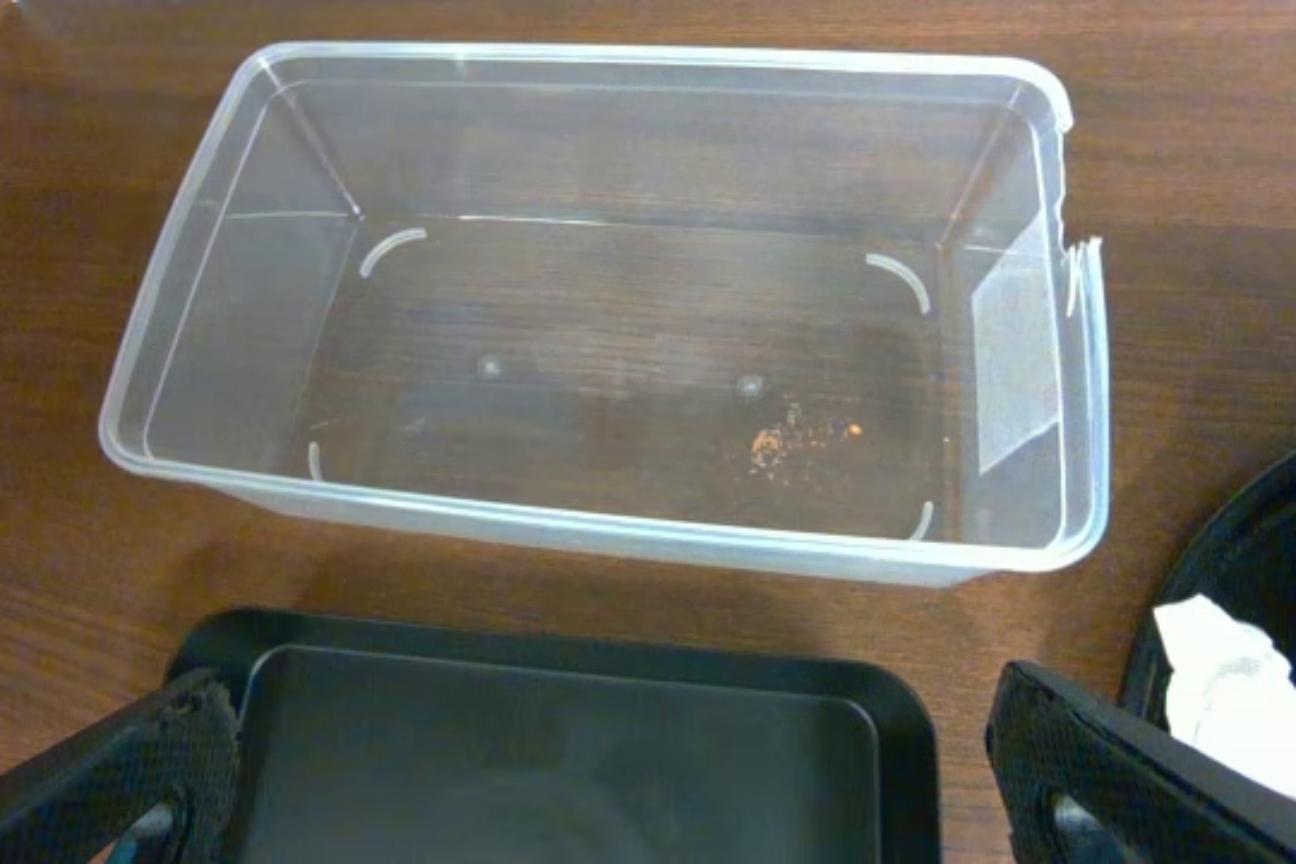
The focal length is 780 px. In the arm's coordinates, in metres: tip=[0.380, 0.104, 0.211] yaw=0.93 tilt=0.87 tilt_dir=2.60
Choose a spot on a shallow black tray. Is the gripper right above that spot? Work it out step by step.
Shallow black tray: at (450, 745)
Spot straight below the gripper: (682, 748)
Gap right in the image ≈ -0.089 m
Gap up in the image ≈ 0.001 m
Image right, in the arm's axes = (cos(yaw), sin(yaw)) = (cos(0.93), sin(0.93)) = (0.598, 0.802)
Image up, in the arm's axes = (-sin(yaw), cos(yaw)) = (-0.802, 0.598)
Move = gap right × image right + gap up × image up = -0.089 × (0.598, 0.802) + 0.001 × (-0.802, 0.598) = (-0.054, -0.071) m
New position = tip + move = (0.380, 0.104) + (-0.054, -0.071) = (0.326, 0.033) m
Distance to move = √((-0.054)² + (-0.071)²) = 0.089 m
Lined up (within 0.02 m)? 0.089 ≥ 0.02, so no
